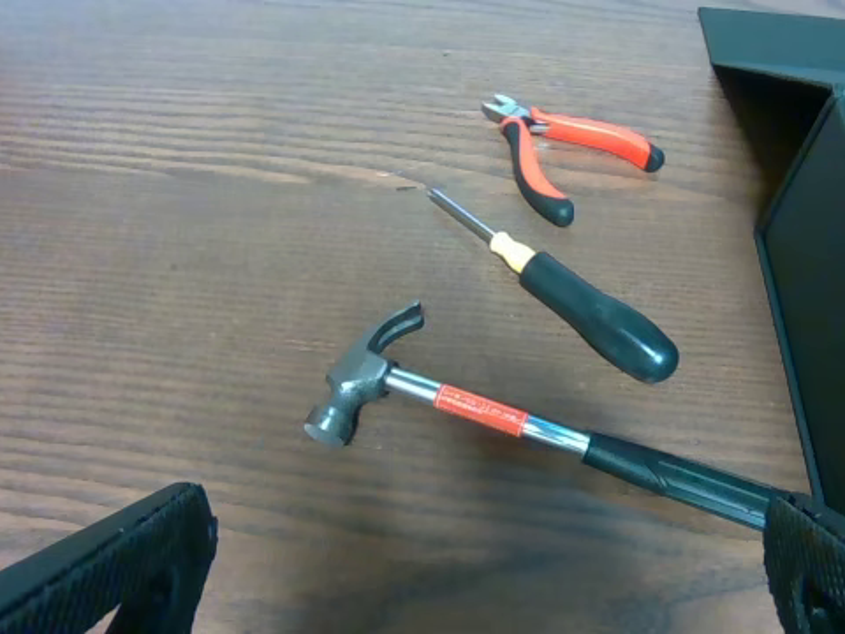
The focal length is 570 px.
Prompt: Viewing this photo the right way up, on which side of the hammer at x=367, y=375 does the screwdriver at x=627, y=340 appear: left or right?
Response: Right.

Prompt: To make the hammer at x=367, y=375's bounding box enclose the screwdriver at x=627, y=340 as well, do you extend it on the left or right side?
Response: Right.

Prompt: Suppose one were moved onto the camera's line of sight to the other, both keeping their distances. Which of the hammer at x=367, y=375 or the pliers at x=527, y=122 would be blocked?
Response: The pliers.

Prompt: Suppose a depth-based mist overlay is applied to the picture. Which of the hammer at x=367, y=375 or the pliers at x=527, y=122 would be hidden more by the mist?
Response: The pliers.

